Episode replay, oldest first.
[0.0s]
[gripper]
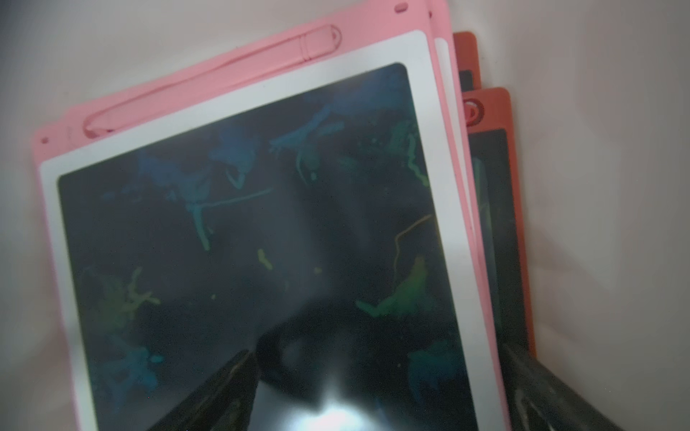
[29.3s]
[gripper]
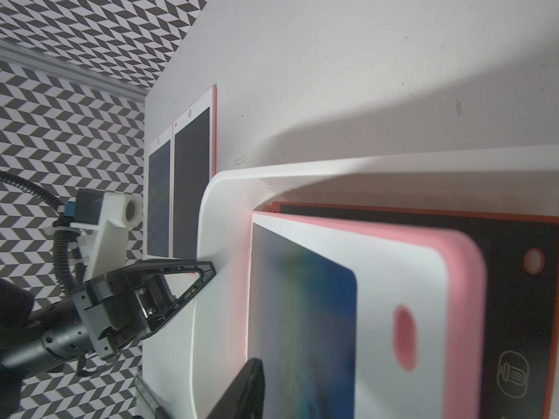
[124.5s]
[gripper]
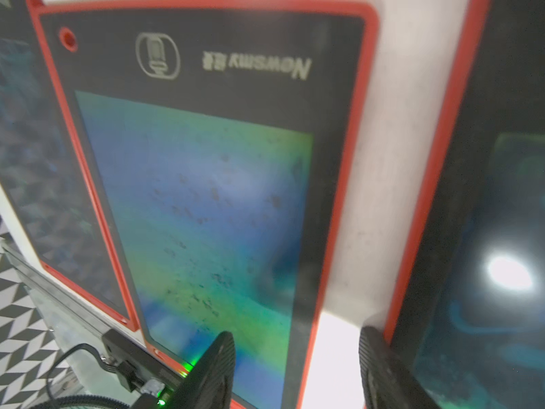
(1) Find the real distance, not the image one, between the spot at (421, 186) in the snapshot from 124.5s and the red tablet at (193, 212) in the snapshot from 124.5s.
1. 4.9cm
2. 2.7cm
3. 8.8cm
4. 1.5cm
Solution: 3.
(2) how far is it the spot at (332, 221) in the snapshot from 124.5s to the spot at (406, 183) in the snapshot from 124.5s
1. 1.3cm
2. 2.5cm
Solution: 2.
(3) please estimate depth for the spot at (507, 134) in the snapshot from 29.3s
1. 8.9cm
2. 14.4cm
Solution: 2.
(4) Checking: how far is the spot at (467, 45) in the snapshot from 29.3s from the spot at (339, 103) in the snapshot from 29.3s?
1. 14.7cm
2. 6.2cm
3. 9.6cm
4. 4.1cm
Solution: 3.
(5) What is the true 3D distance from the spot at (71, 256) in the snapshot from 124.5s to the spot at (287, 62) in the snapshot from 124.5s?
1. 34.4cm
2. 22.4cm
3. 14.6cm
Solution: 2.
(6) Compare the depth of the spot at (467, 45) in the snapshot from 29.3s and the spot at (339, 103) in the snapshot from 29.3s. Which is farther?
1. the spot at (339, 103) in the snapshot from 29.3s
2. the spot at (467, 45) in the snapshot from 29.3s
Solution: 1.
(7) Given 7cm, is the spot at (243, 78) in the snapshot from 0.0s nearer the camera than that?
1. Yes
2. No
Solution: 2.
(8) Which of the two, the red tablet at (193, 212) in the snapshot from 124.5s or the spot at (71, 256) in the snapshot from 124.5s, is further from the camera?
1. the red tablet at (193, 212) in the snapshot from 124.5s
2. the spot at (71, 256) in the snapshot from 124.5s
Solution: 2.
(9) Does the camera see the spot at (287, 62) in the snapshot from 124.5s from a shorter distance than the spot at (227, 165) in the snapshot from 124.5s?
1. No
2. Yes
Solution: 2.
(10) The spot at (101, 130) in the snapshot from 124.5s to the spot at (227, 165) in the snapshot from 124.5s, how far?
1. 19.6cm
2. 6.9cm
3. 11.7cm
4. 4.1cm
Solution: 2.
